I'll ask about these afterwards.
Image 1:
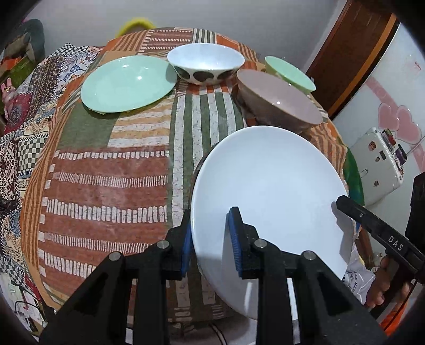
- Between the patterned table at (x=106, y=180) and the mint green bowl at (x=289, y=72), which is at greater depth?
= mint green bowl
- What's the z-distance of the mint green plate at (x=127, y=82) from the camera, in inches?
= 9.6
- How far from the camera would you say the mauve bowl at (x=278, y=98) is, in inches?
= 10.4
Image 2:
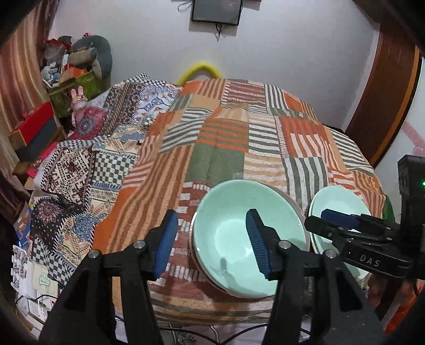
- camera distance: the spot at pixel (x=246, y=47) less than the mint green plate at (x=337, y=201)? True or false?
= False
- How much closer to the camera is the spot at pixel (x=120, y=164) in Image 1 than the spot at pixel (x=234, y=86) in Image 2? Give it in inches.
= 21.7
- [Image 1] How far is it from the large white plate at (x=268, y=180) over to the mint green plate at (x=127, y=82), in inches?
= 11.5
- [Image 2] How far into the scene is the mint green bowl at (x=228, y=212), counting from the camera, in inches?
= 8.1
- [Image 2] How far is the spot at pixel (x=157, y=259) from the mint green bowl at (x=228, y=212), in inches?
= 5.7
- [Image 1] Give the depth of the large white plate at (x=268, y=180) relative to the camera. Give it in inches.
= 6.1
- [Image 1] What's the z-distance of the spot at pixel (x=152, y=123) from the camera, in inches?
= 8.0
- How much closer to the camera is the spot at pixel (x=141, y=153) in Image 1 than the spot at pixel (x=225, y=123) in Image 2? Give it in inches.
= 8.7
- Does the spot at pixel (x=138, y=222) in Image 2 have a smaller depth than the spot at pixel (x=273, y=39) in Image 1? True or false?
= True
